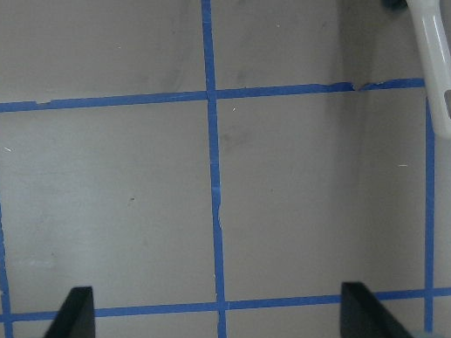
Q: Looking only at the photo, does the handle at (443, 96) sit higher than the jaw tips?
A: Yes.
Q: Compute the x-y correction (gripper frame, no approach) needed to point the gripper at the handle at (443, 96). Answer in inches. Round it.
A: Shift 8 in right and 3 in up.
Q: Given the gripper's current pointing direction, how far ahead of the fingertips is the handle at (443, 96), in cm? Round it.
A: About 21 cm along the axis.
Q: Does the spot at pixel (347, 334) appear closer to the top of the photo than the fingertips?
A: No.
